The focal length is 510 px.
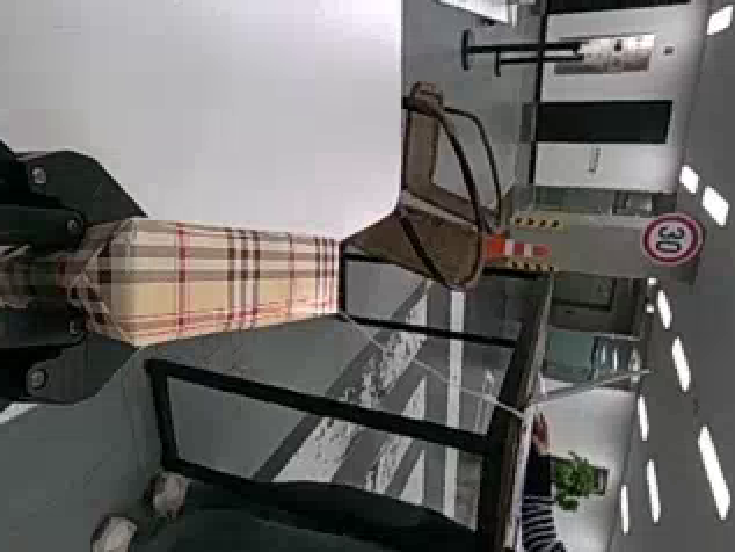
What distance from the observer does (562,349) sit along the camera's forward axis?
9.77 meters

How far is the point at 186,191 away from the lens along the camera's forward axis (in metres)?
0.30

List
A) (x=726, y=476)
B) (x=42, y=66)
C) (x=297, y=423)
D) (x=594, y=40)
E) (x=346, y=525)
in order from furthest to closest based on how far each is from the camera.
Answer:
1. (x=594, y=40)
2. (x=726, y=476)
3. (x=297, y=423)
4. (x=346, y=525)
5. (x=42, y=66)

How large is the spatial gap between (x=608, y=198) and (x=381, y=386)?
7794 mm

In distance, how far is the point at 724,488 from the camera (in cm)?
484.3

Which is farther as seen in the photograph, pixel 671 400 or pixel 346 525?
pixel 671 400

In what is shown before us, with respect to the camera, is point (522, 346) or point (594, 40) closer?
point (522, 346)

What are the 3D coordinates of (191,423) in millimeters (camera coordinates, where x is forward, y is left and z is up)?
(1584, 559, -467)

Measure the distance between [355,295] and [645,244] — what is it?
9.999ft

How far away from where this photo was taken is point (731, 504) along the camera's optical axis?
474.9 cm

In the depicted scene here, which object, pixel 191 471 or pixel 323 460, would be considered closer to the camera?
pixel 191 471

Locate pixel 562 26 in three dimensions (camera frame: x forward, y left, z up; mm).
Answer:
(8892, -3443, 4421)

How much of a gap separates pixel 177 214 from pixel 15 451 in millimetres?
1062

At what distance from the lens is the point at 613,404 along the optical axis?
29.064 ft

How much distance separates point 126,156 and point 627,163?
10173 mm

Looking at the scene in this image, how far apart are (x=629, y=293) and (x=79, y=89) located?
1063.5 cm

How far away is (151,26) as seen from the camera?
0.858ft

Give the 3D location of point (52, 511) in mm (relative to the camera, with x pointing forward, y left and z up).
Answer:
(1137, 724, -541)

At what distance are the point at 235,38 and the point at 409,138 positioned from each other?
161.7cm

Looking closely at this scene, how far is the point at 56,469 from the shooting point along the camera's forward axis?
3.719ft

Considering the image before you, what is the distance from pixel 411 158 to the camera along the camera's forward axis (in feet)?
6.33

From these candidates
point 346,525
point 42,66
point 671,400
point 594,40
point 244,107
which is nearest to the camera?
point 42,66

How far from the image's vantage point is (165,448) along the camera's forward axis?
1408 mm
